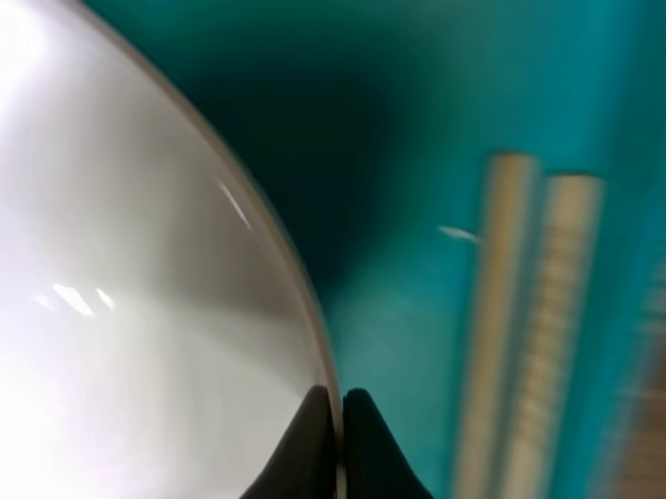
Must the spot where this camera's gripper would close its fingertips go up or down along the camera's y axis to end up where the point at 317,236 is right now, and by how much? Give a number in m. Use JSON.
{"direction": "up", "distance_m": 0.038}

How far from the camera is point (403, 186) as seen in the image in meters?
0.104

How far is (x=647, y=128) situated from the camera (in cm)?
9.7

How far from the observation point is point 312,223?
108 millimetres

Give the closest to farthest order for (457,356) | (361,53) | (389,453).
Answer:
(389,453)
(361,53)
(457,356)

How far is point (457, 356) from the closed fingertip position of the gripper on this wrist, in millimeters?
44

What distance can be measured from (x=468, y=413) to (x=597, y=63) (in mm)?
95

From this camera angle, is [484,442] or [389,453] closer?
[389,453]

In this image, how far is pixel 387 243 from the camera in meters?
0.108

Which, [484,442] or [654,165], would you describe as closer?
[654,165]

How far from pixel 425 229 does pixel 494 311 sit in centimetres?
3.1

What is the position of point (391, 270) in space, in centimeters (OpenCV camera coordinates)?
(1.5, 0.5, 11.2)

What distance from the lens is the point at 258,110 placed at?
3.96 inches

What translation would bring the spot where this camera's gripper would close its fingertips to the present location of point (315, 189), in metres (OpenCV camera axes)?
(-0.005, -0.049, 0.011)

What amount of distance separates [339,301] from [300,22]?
65 mm

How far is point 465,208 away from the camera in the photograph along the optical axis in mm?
106

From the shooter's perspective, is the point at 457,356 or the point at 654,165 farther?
the point at 457,356

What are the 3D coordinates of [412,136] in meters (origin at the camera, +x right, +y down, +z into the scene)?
(0.018, -0.025, 0.100)

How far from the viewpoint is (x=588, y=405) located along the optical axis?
127 mm

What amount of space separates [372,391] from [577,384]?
5.7 cm

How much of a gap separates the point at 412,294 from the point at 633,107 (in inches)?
2.53

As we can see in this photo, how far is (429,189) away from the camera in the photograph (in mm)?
104

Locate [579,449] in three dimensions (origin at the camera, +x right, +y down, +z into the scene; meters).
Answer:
(0.073, 0.060, 0.133)

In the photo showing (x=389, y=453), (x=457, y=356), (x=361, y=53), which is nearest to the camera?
(x=389, y=453)

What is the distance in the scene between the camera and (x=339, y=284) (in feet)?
0.371

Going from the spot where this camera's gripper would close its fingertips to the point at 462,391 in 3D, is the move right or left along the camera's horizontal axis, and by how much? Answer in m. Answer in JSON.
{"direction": "right", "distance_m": 0.036}
